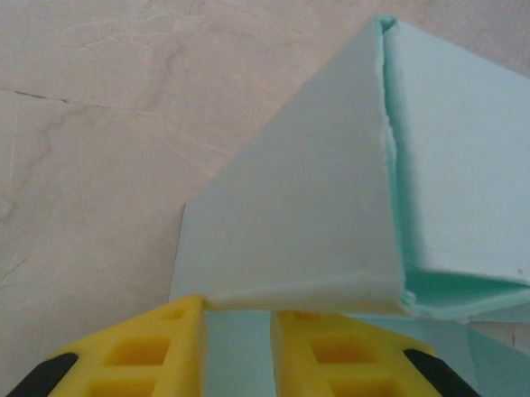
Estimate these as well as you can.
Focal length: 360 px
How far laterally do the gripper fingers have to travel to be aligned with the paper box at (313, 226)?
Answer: right: 1.3 cm
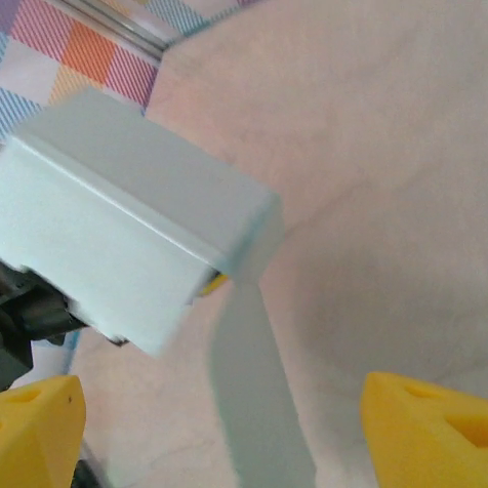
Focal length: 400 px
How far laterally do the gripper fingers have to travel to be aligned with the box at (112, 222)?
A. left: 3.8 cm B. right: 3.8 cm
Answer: A
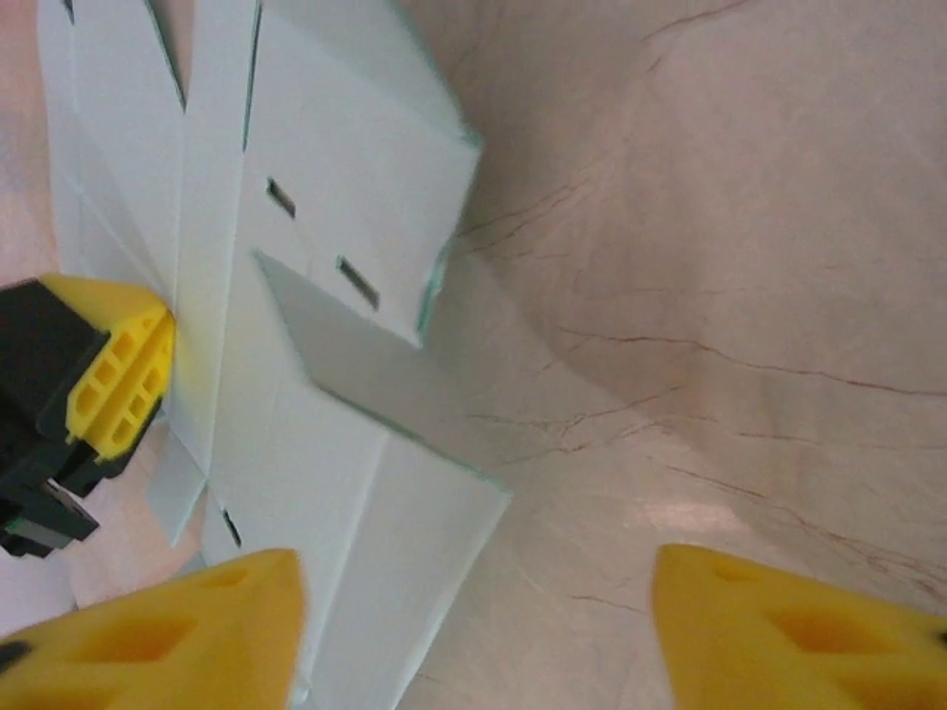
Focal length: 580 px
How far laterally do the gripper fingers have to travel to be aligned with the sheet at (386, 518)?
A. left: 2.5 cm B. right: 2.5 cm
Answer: A
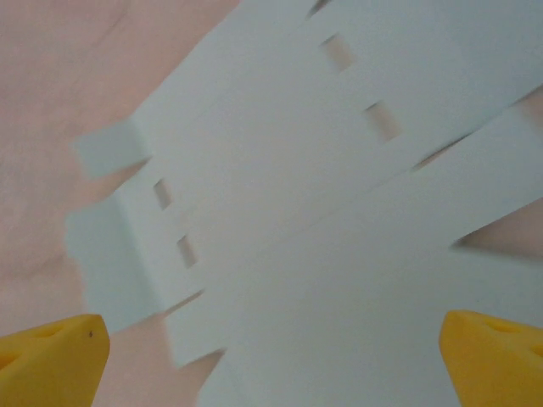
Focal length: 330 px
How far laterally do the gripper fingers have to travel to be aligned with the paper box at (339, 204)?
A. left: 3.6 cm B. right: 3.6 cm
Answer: B
